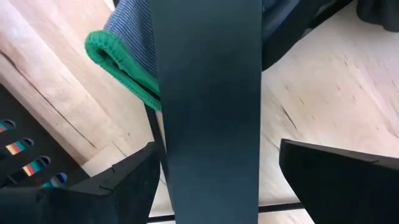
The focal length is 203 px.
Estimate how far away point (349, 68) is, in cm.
10.9
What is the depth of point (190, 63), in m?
0.081
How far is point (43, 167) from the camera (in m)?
0.119
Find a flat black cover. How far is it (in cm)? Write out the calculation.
Location: (206, 93)
Edges: (162, 112), (259, 112)
Apparent size = 259 - 162 = 97 px
True size ≈ 4.2 cm
Depth = focal length × true size / apparent size = 203 × 4.2 / 97 = 8.8 cm
